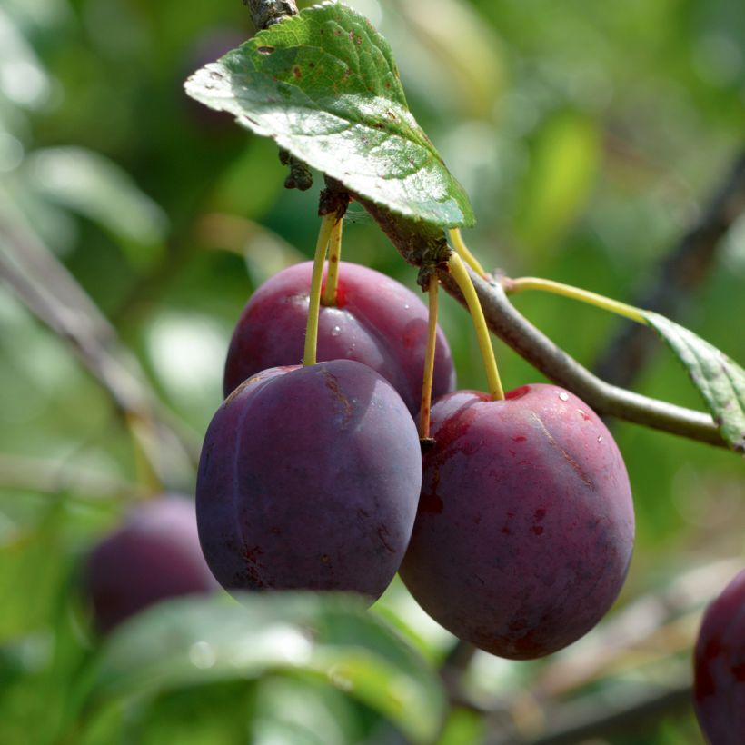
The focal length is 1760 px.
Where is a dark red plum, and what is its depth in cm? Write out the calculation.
Location: (521, 521)
Endpoints: (512, 657), (526, 387)
Apparent span = √((526 - 512)² + (657 - 387)²) = 270 px
Actual span ≈ 4.1 cm
Distance = focal length × actual span / apparent span = 1760 × 4.1 / 270 = 26.7 cm
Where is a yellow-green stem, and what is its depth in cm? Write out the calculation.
Location: (428, 362)
Endpoints: (422, 438), (433, 276)
Apparent span = √((433 - 422)² + (438 - 276)²) = 162 px
Actual span ≈ 2.5 cm
Distance = focal length × actual span / apparent span = 1760 × 2.5 / 162 = 27.2 cm
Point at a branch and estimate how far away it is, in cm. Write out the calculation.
Location: (534, 340)
Endpoints: (327, 179), (725, 446)
Apparent span = √((725 - 327)² + (446 - 179)²) = 479 px
Actual span ≈ 7.7 cm
Distance = focal length × actual span / apparent span = 1760 × 7.7 / 479 = 28.3 cm
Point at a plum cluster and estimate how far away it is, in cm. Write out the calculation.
Location: (400, 506)
Endpoints: (225, 386), (621, 579)
Apparent span = √((621 - 225)² + (579 - 386)²) = 441 px
Actual span ≈ 6.6 cm
Distance = focal length × actual span / apparent span = 1760 × 6.6 / 441 = 26.3 cm
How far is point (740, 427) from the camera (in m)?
0.278
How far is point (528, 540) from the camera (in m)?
0.262
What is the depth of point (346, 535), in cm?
25.0
